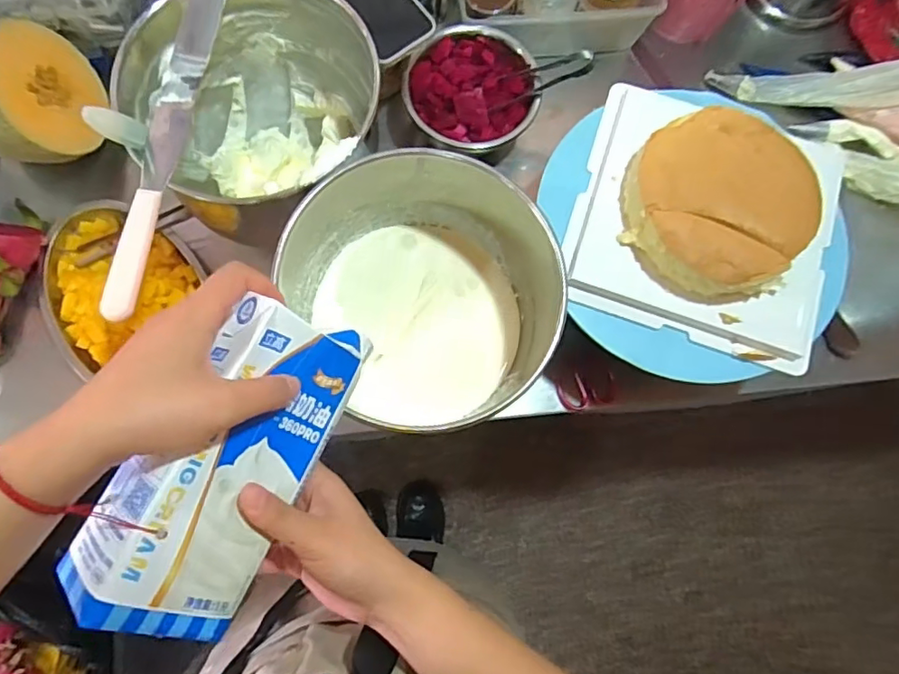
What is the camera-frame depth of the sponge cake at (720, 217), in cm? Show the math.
Edges: (619, 204), (822, 204)
Real size across the view ≈ 18.0 cm
Size in the image = 822 - 619 = 203 px
Focal length ≈ 570 px
Distance from the camera = focal length · real size / size in the image = 570 · 18.0 / 203 = 50.5 cm
